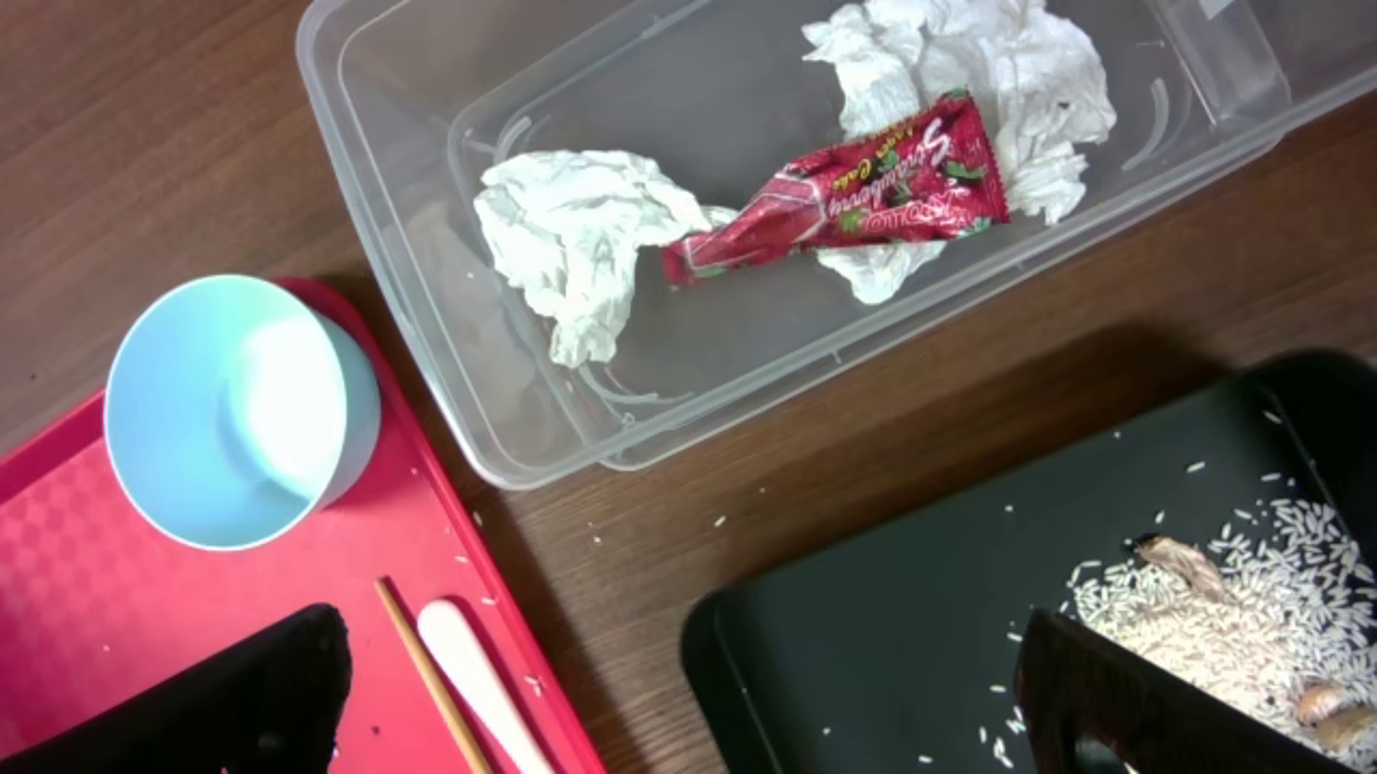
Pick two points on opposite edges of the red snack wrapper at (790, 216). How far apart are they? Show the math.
Real size ~ 13.3 cm
Edges: (664, 257), (992, 153)
Apparent size = sqrt((992 - 664)**2 + (257 - 153)**2) = 344 px
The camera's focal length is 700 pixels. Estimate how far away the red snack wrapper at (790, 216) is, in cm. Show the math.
Depth = focal length * real size / apparent size = 700 * 13.3 / 344 = 27.1 cm
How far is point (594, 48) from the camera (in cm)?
32.3
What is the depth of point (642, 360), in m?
0.315
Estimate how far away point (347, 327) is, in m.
0.335
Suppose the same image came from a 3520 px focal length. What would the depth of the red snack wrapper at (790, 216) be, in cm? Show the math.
Depth = focal length * real size / apparent size = 3520 * 13.3 / 344 = 136.1 cm
